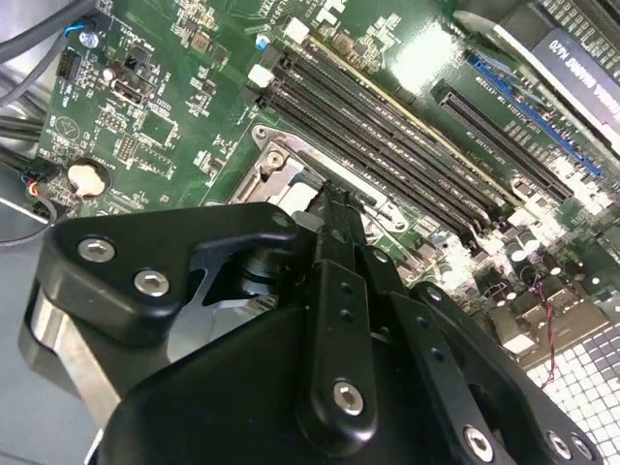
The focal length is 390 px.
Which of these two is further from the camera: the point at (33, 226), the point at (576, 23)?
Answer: The point at (33, 226)
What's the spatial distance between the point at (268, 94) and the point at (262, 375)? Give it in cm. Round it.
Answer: 14 centimetres
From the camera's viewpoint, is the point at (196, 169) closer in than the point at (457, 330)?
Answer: No
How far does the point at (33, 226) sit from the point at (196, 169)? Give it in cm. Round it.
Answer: 10 centimetres
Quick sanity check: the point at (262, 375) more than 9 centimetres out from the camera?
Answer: No
